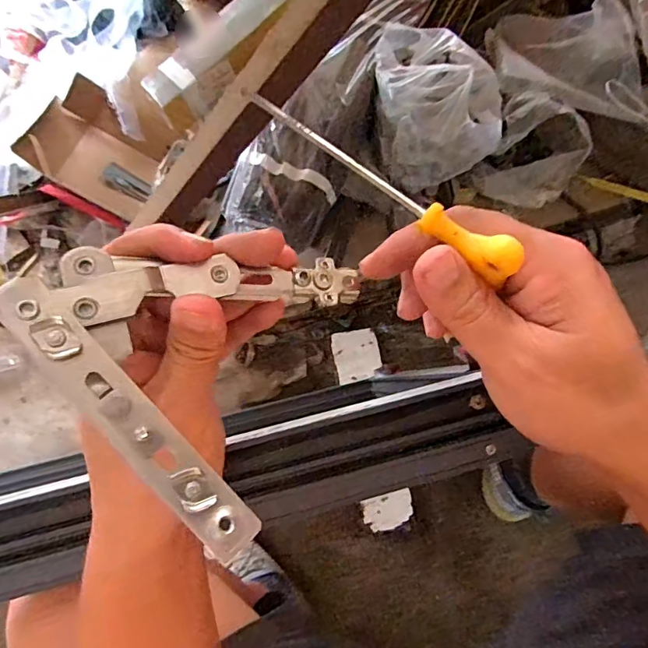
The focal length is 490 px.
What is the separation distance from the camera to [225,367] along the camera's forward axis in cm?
86.3

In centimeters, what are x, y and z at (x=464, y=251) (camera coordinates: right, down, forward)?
(6.0, -3.1, 20.9)

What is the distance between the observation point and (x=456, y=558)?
0.819m

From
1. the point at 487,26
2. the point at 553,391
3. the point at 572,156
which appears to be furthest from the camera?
the point at 487,26

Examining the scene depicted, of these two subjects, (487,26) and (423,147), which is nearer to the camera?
(423,147)

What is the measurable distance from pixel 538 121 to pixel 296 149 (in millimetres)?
359

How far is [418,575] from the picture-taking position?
80.0 cm

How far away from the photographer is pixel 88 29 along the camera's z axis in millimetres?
963

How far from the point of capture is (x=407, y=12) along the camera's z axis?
2.474 feet

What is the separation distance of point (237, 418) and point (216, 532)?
68.7 cm

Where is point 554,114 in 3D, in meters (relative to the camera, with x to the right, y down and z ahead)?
(0.334, -0.303, 0.708)

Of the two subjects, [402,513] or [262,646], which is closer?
[262,646]

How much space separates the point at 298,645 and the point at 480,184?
630 mm

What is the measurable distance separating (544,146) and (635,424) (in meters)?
0.631

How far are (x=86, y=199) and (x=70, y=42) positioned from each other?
34.5cm

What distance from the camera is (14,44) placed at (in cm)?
103.2

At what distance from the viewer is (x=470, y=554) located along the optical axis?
82.3 centimetres

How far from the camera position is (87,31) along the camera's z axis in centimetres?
96.3

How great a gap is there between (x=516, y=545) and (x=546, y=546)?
0.046 m

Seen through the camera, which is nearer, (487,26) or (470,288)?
(470,288)

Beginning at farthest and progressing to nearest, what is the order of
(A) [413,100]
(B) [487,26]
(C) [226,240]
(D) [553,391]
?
(B) [487,26], (A) [413,100], (C) [226,240], (D) [553,391]

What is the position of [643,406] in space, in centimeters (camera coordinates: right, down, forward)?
(13.6, 3.5, 20.9)

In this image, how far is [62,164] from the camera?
86.8 centimetres
